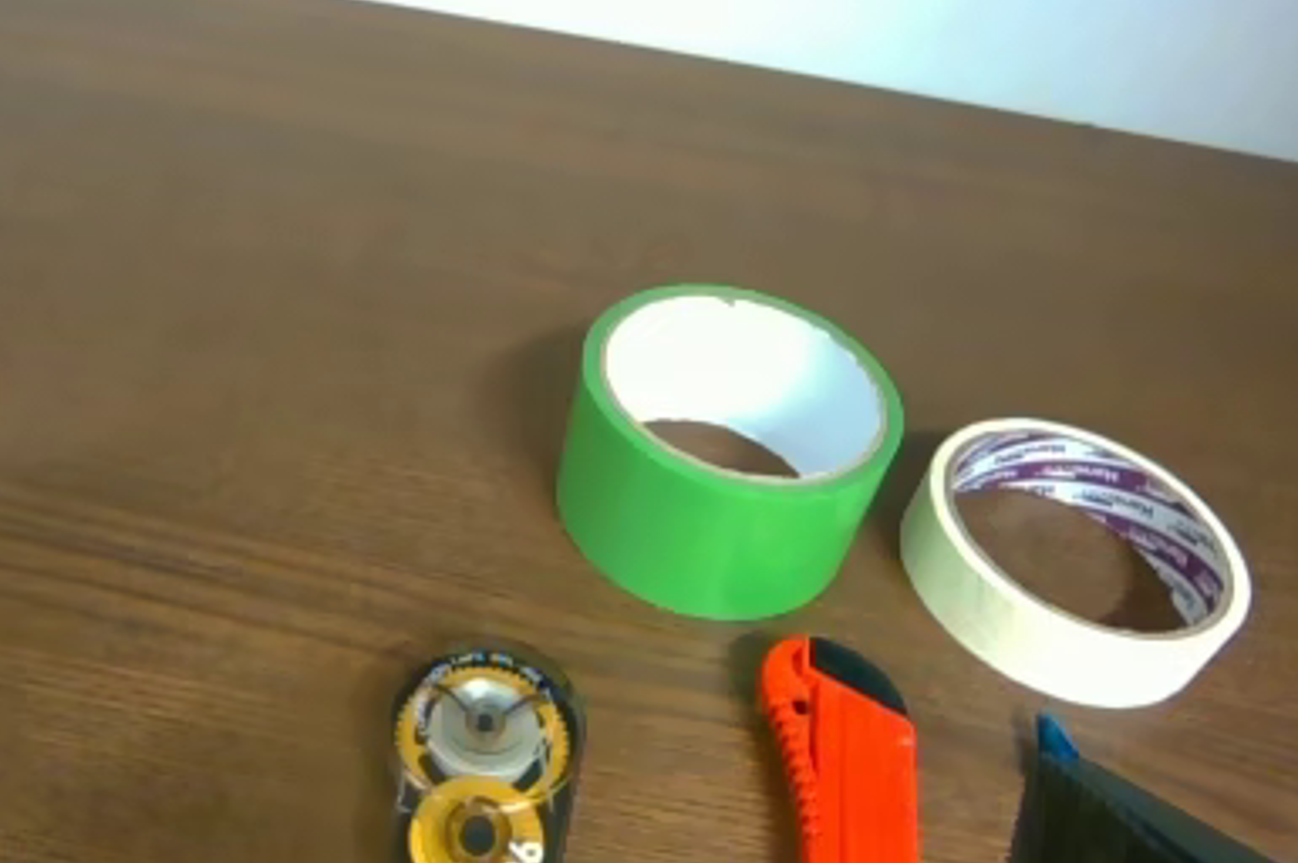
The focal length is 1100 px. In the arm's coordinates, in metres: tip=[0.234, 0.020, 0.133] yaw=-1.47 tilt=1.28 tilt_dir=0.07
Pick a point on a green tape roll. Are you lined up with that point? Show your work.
Green tape roll: at (719, 541)
Spot straight below the gripper: below the picture
Gap right in the picture ~ 0.068 m
Gap up in the picture ~ 0.142 m
Picture right, in the arm's axes = (cos(yaw), sin(yaw)) = (cos(-1.47), sin(-1.47)) = (0.101, -0.995)
Picture up, in the arm's axes = (-sin(yaw), cos(yaw)) = (0.995, 0.101)
Move = gap right * picture right + gap up * picture up = 0.068 * (0.101, -0.995) + 0.142 * (0.995, 0.101) = (0.148, -0.053) m
Target = tip + move = (0.234, 0.020) + (0.148, -0.053) = (0.382, -0.033) m
Distance to move = sqrt(0.148**2 + (-0.053)**2) = 0.157 m
Lined up (within 0.02 m)? 0.157 >= 0.02, so no
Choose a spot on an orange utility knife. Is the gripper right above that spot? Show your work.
Orange utility knife: at (831, 699)
Spot straight below the gripper: below the picture
Gap right in the picture ~ 0.095 m
Gap up in the picture ~ 0.107 m
Picture right, in the arm's axes = (cos(yaw), sin(yaw)) = (cos(-1.47), sin(-1.47)) = (0.101, -0.995)
Picture up, in the arm's axes = (-sin(yaw), cos(yaw)) = (0.995, 0.101)
Move = gap right * picture right + gap up * picture up = 0.095 * (0.101, -0.995) + 0.107 * (0.995, 0.101) = (0.116, -0.084) m
Target = tip + move = (0.234, 0.020) + (0.116, -0.084) = (0.350, -0.064) m
Distance to move = sqrt(0.116**2 + (-0.084)**2) = 0.143 m
Lined up (within 0.02 m)? 0.143 >= 0.02, so no
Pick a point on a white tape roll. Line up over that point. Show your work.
White tape roll: at (1100, 665)
Spot straight below the gripper: below the picture
Gap right in the picture ~ 0.171 m
Gap up in the picture ~ 0.124 m
Picture right, in the arm's axes = (cos(yaw), sin(yaw)) = (cos(-1.47), sin(-1.47)) = (0.101, -0.995)
Picture up, in the arm's axes = (-sin(yaw), cos(yaw)) = (0.995, 0.101)
Move = gap right * picture right + gap up * picture up = 0.171 * (0.101, -0.995) + 0.124 * (0.995, 0.101) = (0.141, -0.158) m
Target = tip + move = (0.234, 0.020) + (0.141, -0.158) = (0.375, -0.138) m
Distance to move = sqrt(0.141**2 + (-0.158)**2) = 0.212 m
Lined up already (within 0.02 m)? 0.212 >= 0.02, so no
